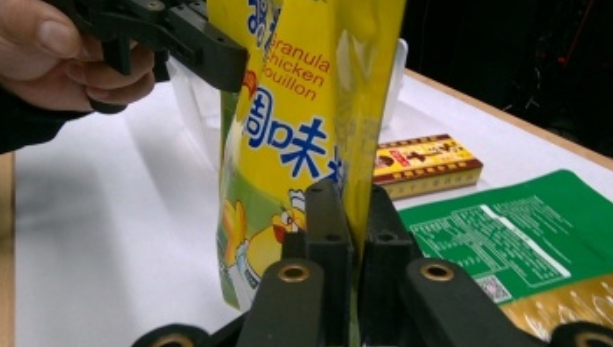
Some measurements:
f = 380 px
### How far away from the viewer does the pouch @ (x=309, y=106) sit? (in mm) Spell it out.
One hundred twenty-nine millimetres.

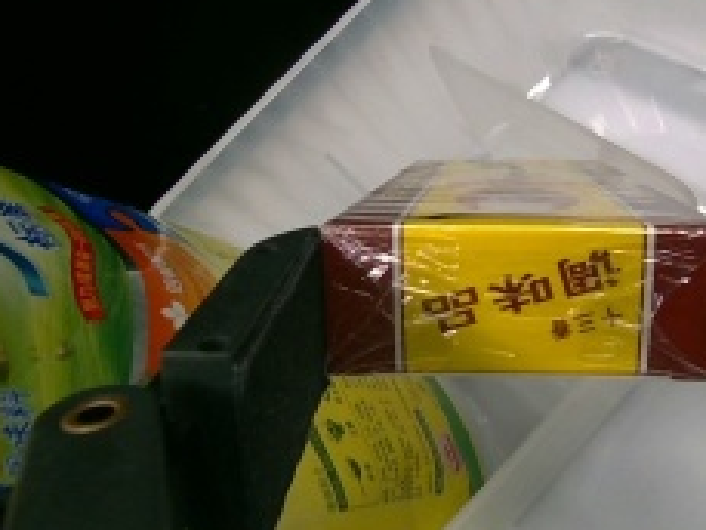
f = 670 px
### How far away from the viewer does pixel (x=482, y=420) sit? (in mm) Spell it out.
Two hundred thirty-nine millimetres.

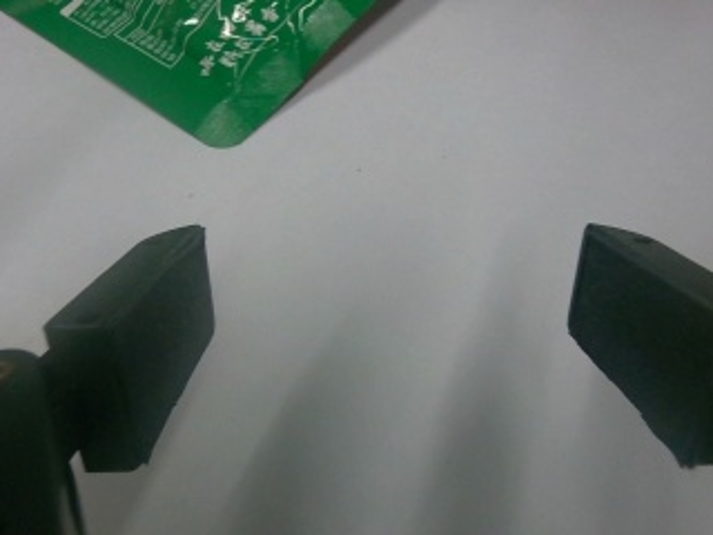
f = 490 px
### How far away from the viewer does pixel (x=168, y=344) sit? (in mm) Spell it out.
Seventy-eight millimetres.

